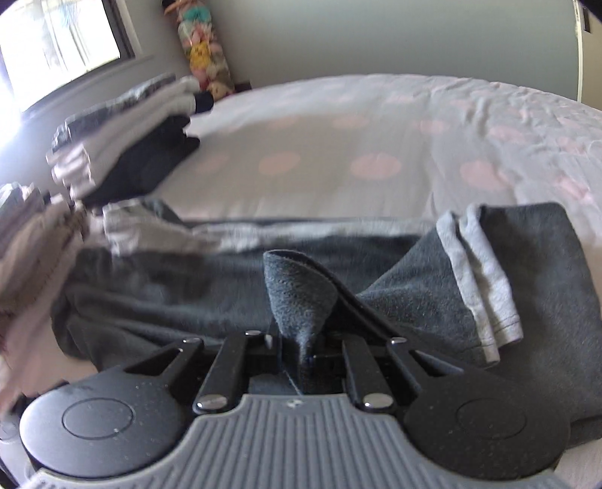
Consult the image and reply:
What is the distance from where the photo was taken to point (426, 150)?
14.37 inches

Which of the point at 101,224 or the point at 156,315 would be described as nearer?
the point at 156,315

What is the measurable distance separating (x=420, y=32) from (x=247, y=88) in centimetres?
126.5

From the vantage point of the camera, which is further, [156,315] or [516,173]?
[516,173]

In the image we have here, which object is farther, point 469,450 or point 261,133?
point 261,133

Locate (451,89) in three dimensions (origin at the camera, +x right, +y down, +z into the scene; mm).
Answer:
(422, -444, 584)

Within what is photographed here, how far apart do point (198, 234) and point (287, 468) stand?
273mm

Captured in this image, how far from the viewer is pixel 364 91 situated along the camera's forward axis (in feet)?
2.12

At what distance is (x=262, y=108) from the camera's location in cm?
71.3

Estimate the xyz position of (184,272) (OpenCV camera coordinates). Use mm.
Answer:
(-110, 19, 261)

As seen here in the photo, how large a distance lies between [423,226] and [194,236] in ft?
0.74

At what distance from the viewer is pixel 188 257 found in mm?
272

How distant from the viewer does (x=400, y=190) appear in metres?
0.31

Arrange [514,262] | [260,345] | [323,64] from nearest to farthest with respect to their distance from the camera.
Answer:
[260,345] < [514,262] < [323,64]

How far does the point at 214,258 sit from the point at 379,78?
2.712ft

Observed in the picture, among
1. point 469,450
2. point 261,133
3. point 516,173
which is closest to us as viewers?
point 469,450

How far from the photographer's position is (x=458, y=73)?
1.16 metres

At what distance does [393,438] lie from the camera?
4.4 centimetres

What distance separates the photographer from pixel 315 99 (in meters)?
0.67

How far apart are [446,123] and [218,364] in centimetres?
53.1

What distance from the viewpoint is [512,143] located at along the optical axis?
0.34m

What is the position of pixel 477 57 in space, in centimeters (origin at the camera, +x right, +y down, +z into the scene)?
(101.3, -109.2, 103.4)

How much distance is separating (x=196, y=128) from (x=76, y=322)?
68.6 centimetres
